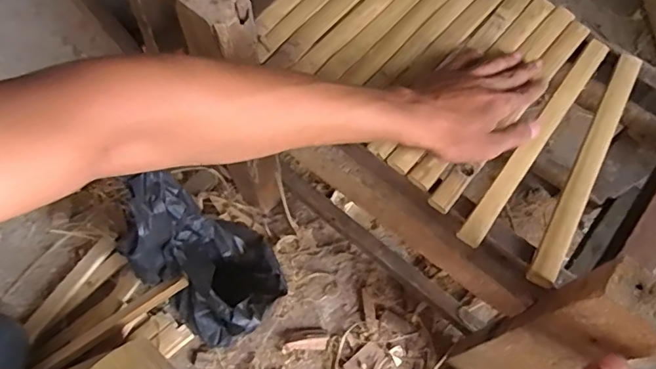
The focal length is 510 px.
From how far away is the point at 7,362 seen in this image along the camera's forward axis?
2.026 feet

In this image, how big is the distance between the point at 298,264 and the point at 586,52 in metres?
0.469

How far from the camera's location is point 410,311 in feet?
2.394

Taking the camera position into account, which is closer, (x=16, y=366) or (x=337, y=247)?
(x=16, y=366)

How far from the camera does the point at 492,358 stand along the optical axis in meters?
0.545

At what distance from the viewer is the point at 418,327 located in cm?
72.8

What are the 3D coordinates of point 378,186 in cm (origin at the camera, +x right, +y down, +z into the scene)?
(5.1, 0.2, 50.9)

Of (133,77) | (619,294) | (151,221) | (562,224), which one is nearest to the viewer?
(133,77)

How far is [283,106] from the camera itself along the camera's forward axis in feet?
1.130

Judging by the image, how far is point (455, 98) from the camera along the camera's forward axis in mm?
444

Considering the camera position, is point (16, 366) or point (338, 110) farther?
point (16, 366)

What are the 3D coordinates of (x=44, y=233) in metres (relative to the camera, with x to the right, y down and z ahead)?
(-0.423, 0.073, 0.763)

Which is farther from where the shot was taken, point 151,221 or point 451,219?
point 151,221

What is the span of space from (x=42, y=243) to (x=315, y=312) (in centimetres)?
41.6

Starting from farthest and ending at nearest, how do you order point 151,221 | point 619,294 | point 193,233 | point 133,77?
point 193,233
point 151,221
point 619,294
point 133,77

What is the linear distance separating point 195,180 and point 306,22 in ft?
1.165

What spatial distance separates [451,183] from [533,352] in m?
0.174

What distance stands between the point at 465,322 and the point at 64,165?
53.7cm

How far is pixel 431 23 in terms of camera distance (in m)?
0.549

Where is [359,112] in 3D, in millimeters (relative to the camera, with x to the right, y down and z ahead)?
(24, -54, 383)

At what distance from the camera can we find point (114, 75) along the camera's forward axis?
0.279 meters

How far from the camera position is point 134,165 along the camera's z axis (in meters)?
0.312

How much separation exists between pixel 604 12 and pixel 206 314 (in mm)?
934
